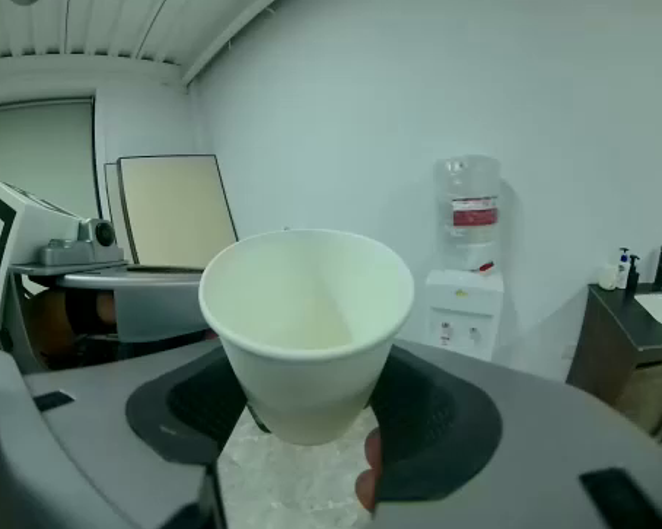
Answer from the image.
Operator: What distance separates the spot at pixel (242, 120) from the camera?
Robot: ~149.5 centimeters
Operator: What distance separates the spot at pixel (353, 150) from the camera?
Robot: ~111.1 centimeters
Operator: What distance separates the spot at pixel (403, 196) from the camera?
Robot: ~105.9 centimeters
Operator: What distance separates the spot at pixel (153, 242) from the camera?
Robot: ~145.1 centimeters
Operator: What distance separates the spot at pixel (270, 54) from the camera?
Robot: ~114.6 centimeters
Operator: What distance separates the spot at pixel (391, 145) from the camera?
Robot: ~99.5 centimeters
